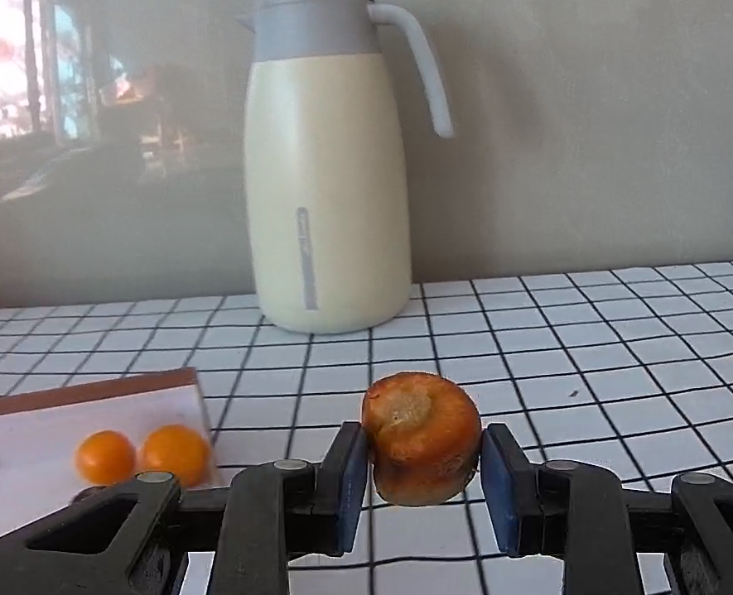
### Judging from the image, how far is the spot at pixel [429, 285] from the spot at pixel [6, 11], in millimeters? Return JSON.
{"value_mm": 560}

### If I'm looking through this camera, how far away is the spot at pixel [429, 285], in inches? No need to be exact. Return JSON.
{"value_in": 24}

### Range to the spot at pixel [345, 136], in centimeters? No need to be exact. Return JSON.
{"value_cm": 46}

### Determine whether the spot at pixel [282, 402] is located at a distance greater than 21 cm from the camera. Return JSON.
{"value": true}

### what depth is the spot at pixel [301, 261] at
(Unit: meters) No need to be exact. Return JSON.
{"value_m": 0.48}

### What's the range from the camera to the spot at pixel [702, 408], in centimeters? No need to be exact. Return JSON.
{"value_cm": 35}

